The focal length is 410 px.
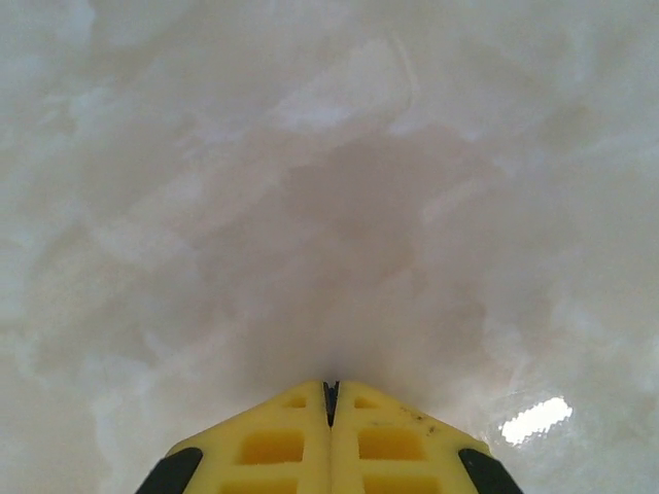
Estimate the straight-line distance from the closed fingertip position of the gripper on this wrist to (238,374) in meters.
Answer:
0.02

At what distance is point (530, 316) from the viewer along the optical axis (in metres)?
0.09

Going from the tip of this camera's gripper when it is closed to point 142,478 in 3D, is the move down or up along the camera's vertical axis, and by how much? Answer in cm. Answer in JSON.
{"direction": "down", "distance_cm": 2.3}

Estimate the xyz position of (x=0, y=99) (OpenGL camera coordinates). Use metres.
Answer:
(-0.075, 0.034, -0.091)

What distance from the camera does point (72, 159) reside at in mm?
92

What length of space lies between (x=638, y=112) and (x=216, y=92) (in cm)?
9.0

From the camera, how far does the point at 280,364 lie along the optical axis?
0.315ft

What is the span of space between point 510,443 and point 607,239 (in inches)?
2.05

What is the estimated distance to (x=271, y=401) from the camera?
8.0 centimetres

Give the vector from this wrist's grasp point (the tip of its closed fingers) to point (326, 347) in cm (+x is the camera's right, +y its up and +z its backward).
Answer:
(-0.1, 1.3, -0.1)

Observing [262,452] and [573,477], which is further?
[573,477]

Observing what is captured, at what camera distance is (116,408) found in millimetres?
100

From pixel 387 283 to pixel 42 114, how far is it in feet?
0.28

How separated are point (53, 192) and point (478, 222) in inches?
3.83

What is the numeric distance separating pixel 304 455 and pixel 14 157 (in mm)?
92

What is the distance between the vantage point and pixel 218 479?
57 millimetres

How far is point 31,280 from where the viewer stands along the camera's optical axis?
0.10 meters

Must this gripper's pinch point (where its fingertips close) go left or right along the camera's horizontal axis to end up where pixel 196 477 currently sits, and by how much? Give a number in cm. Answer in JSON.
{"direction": "left", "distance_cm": 1.9}

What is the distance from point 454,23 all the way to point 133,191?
79 mm

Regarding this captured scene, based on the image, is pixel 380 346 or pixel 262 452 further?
pixel 380 346

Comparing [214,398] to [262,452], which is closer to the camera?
[262,452]

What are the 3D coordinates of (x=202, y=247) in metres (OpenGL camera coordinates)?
(-0.029, 0.001, -0.093)

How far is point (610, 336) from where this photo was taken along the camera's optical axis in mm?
91

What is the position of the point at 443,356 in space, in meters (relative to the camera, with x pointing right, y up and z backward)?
(0.026, -0.024, -0.093)

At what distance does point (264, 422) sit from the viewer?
7.2cm
